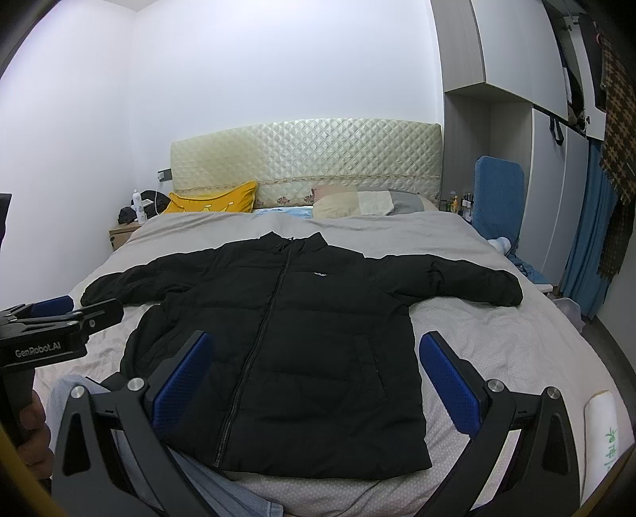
**Question:** distance from camera to the spot at pixel [458, 434]?
1: 6 inches 2: 10 inches
**Answer:** 2

**Question:** how far away is the spot at pixel [372, 192] from the camera in this shot
1: 30 inches 2: 47 inches 3: 75 inches
**Answer:** 2

**Question:** What's the camera depth reading for the spot at pixel [405, 194]?
1: 46 inches 2: 91 inches 3: 23 inches
**Answer:** 1

**Question:** Check which of the spot at pixel [166, 199] and the spot at pixel [297, 214] is farther from the camera.
1: the spot at pixel [297, 214] 2: the spot at pixel [166, 199]
**Answer:** 2

